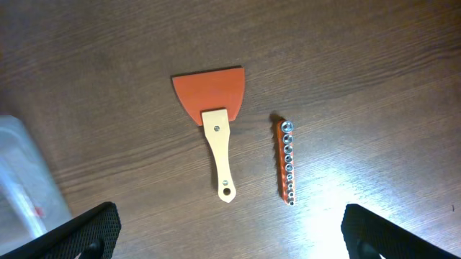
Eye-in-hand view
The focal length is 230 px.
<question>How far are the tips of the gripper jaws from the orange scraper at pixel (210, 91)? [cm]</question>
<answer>around 24.1 cm</answer>
